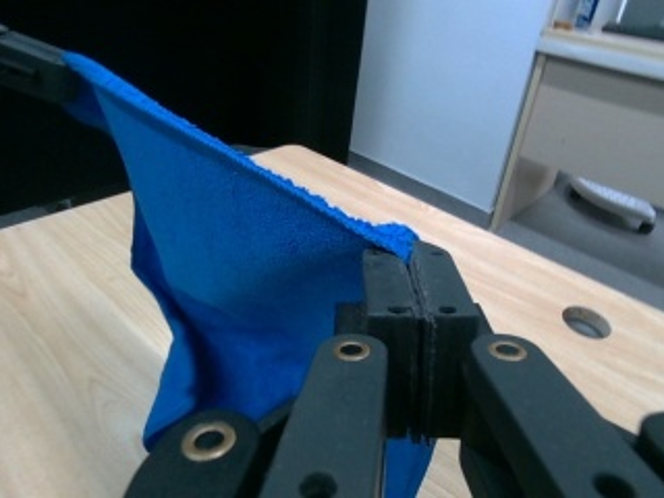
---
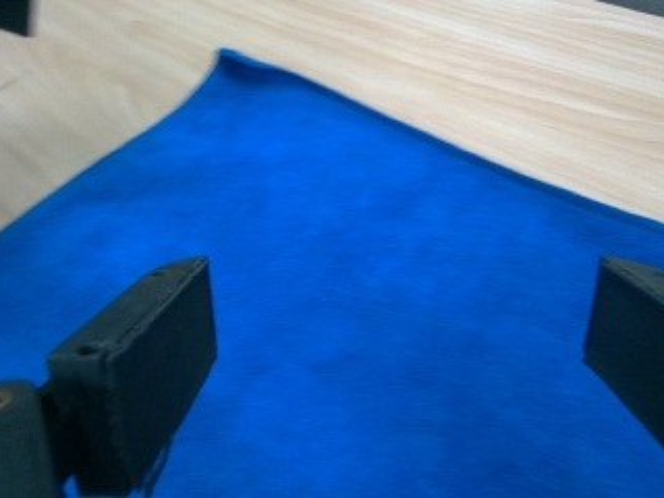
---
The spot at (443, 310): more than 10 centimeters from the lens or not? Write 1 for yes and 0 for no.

1

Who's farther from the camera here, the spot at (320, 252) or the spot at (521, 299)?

The spot at (320, 252)

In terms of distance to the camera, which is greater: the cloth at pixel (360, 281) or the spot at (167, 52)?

The spot at (167, 52)

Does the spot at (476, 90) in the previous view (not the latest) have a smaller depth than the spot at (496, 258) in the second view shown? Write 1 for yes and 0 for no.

0

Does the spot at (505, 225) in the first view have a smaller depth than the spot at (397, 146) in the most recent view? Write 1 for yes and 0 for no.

0

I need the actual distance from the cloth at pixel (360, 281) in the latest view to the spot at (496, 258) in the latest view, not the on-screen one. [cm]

Roughly 6 centimeters

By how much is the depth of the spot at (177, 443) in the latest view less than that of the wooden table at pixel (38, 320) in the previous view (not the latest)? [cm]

26 centimeters

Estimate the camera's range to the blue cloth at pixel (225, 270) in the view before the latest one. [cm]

Roughly 18 centimeters

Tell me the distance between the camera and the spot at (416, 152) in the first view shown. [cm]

Roughly 187 centimeters

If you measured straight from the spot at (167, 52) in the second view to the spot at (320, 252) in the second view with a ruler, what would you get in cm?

Roughly 21 centimeters

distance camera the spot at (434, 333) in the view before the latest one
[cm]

Roughly 8 centimeters

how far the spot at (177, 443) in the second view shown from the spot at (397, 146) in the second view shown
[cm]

Roughly 17 centimeters

